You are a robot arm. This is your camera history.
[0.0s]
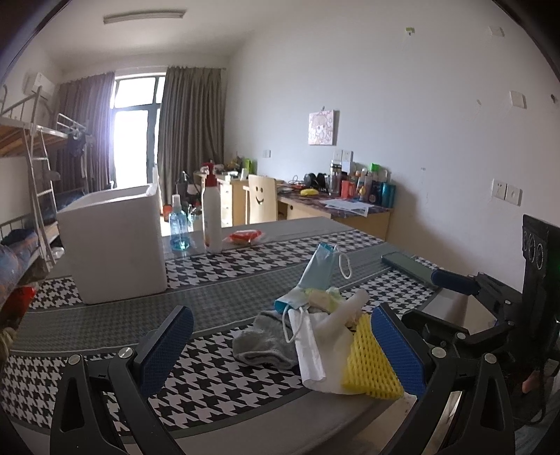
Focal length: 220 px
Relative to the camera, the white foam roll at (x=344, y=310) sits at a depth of 0.258 metres.
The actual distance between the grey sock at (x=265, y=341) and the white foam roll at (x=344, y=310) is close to 0.108 metres.
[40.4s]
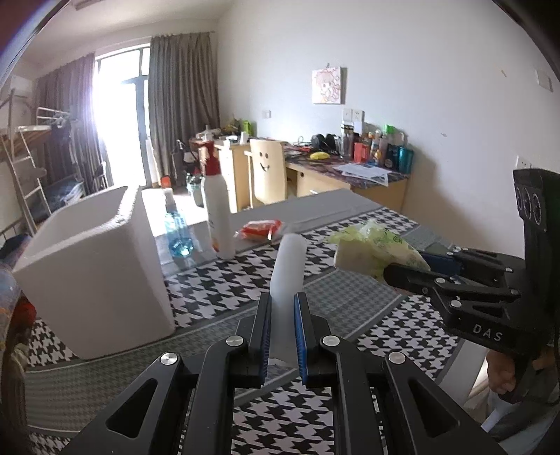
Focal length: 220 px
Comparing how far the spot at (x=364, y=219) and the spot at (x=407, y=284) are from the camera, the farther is the spot at (x=364, y=219).
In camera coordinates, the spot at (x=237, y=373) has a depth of 0.067 metres.
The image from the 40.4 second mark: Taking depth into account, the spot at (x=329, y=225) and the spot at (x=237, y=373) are 0.434 metres apart.
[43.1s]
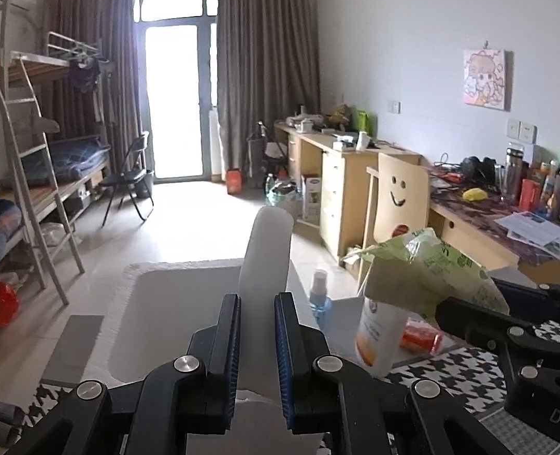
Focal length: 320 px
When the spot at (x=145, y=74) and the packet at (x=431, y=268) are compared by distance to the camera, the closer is the packet at (x=431, y=268).
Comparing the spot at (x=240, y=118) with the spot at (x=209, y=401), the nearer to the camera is the spot at (x=209, y=401).
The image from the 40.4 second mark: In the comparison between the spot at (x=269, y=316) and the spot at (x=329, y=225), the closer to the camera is the spot at (x=269, y=316).
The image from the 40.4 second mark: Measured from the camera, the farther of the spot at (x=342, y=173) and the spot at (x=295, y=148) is the spot at (x=295, y=148).
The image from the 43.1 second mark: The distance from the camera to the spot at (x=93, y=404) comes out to 0.059 metres.
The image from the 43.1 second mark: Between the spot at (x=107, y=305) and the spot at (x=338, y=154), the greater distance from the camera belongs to the spot at (x=338, y=154).
